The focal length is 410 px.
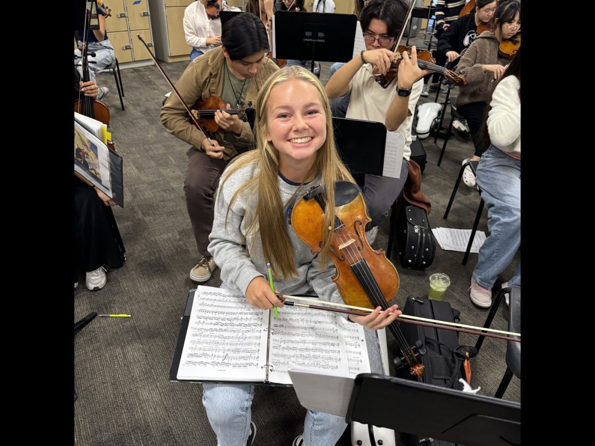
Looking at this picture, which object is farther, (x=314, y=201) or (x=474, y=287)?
(x=474, y=287)

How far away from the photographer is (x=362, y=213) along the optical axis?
1402 millimetres

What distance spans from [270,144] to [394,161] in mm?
762

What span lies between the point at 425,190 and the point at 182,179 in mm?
1913

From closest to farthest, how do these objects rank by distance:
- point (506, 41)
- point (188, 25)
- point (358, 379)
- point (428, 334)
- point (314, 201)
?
point (358, 379), point (314, 201), point (428, 334), point (506, 41), point (188, 25)

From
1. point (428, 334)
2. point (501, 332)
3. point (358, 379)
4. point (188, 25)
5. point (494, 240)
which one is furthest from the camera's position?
point (188, 25)

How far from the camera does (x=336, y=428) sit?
1265 millimetres

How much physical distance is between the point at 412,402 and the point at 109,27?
5922 mm

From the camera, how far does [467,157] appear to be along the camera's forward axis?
377cm

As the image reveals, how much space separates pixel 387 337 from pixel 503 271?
2.81 feet

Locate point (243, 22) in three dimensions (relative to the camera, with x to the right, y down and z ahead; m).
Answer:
(-0.27, -0.98, 2.03)

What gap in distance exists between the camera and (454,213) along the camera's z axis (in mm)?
3000

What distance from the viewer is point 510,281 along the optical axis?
2.11 metres

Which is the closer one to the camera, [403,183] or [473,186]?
[403,183]

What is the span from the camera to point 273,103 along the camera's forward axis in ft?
4.26

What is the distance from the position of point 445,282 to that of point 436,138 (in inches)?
87.1

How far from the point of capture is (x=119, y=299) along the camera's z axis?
217cm

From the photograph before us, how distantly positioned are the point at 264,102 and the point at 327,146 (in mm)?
252

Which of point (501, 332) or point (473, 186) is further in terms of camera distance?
point (473, 186)

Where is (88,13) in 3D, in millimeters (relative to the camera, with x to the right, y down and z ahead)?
(-1175, -1178, 2320)

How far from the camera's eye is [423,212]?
2473 millimetres

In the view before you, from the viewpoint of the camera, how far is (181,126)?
2256mm

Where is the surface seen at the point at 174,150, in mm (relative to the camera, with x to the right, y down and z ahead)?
(-1082, -634, 3633)
